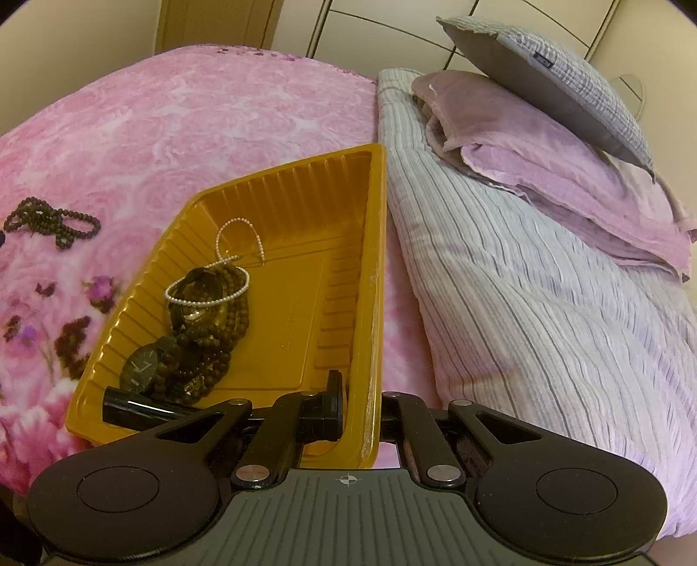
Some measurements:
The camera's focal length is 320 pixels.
Which is farther from the spot the photo was taken from, point (428, 422) or point (345, 251)? Answer: Point (345, 251)
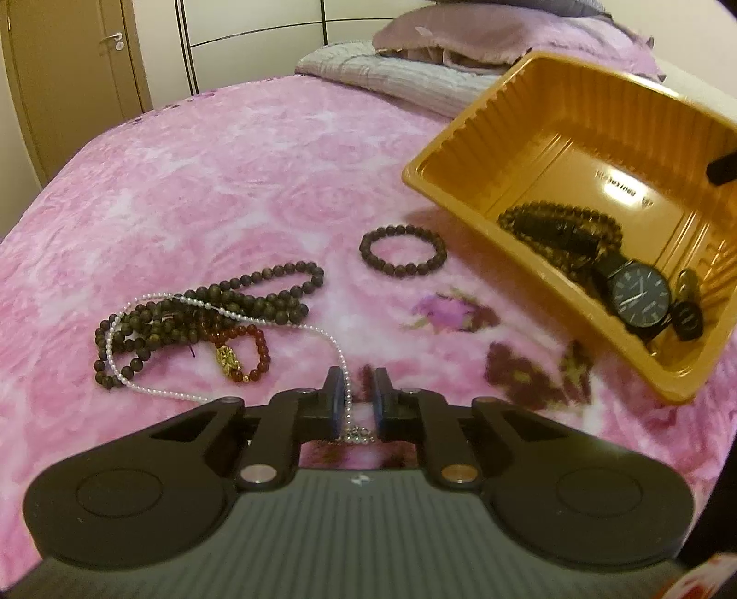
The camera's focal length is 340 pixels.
Which is farther from the spot the photo was taken from, point (211, 176) or point (390, 354)? Answer: Point (211, 176)
